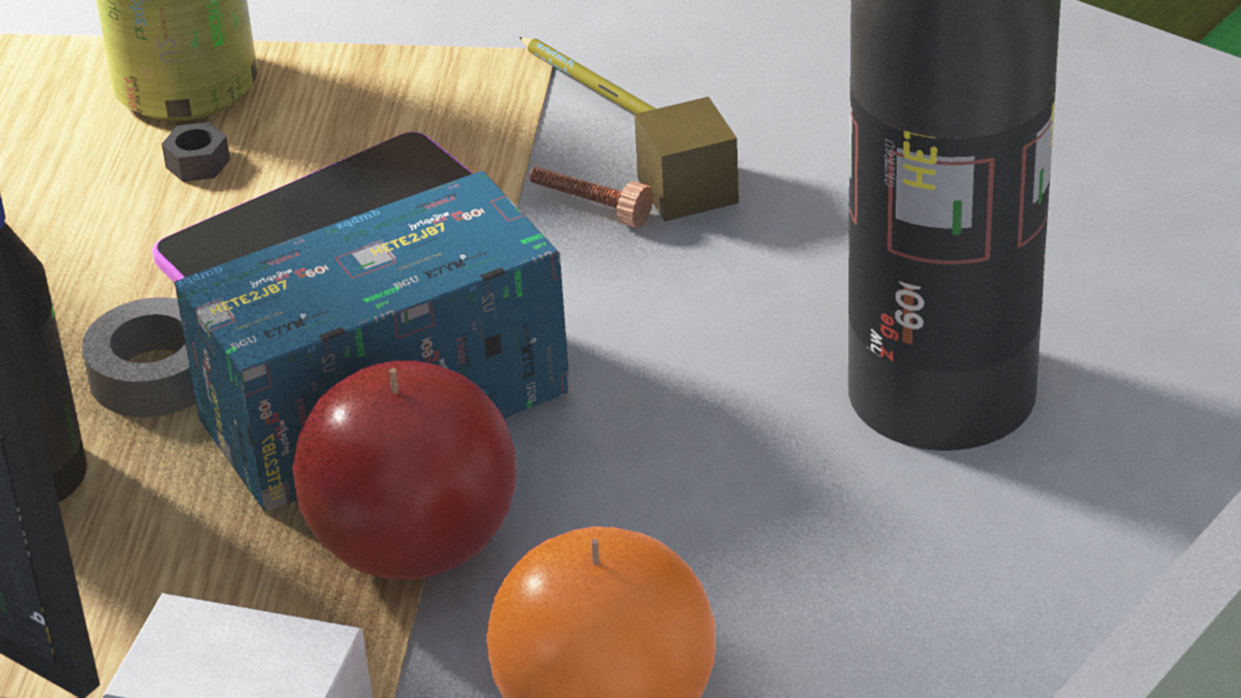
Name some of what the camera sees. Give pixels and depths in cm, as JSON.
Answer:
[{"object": "nut", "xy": [196, 151], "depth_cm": 127.8}]

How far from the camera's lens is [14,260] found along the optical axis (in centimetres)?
105.8

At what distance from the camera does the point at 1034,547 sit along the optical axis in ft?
3.530

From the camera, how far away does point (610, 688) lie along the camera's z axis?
3.145 feet

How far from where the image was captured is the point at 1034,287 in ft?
3.578

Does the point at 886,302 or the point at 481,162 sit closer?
the point at 886,302

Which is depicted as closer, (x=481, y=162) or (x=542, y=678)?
(x=542, y=678)

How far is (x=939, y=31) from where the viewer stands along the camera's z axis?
3.289 ft

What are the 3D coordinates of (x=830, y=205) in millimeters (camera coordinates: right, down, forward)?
(92, -63, 1251)

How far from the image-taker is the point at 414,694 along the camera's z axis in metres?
1.031

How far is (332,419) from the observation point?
104.1cm

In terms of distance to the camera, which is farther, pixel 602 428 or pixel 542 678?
pixel 602 428

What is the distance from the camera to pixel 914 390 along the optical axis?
110.5cm

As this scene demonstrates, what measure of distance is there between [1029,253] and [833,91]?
10.38 inches

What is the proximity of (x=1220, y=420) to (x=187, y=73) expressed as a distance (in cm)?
49.3

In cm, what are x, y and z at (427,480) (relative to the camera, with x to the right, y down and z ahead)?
(-7.0, 4.7, 102.6)

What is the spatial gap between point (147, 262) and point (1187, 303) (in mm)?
446

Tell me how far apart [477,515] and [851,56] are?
0.713 ft
